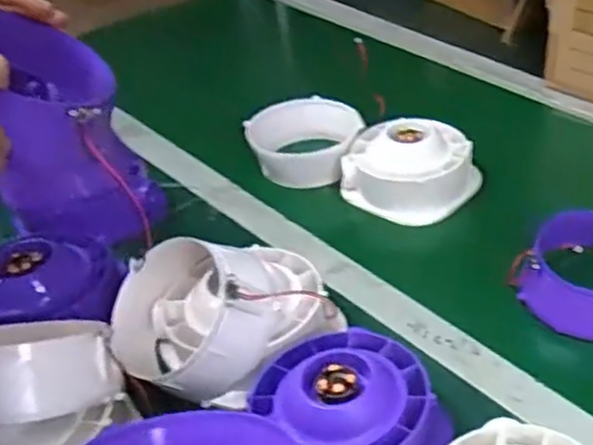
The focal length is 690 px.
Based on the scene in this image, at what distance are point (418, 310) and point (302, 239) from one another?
158 mm

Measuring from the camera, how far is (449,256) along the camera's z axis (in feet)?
3.346

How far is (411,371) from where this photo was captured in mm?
503

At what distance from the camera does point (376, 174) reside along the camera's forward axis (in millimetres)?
742

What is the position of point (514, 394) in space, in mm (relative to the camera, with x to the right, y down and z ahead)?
(176, 140, 534)

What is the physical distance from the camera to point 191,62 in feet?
4.380

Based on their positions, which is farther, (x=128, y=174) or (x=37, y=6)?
(x=128, y=174)

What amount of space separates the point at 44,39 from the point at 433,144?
37.6cm

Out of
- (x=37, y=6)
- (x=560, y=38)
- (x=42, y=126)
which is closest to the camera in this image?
(x=37, y=6)

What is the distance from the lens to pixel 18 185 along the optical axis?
71.4 centimetres

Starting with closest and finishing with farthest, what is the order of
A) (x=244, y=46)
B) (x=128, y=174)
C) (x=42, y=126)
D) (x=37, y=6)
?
(x=37, y=6) → (x=42, y=126) → (x=128, y=174) → (x=244, y=46)

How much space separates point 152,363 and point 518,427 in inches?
11.99

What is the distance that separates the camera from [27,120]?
0.656 meters

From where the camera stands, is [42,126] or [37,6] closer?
[37,6]

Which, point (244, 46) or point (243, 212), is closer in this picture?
point (243, 212)

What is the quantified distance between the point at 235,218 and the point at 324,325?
0.216m

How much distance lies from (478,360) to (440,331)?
46 mm

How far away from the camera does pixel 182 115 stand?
134.7cm

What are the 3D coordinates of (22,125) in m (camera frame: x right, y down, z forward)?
(-0.218, -0.078, 0.658)

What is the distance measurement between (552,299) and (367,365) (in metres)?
0.198

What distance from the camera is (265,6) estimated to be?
140.4 cm

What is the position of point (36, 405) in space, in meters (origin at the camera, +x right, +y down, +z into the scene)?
(-0.171, 0.127, 0.517)

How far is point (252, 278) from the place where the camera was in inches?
21.66
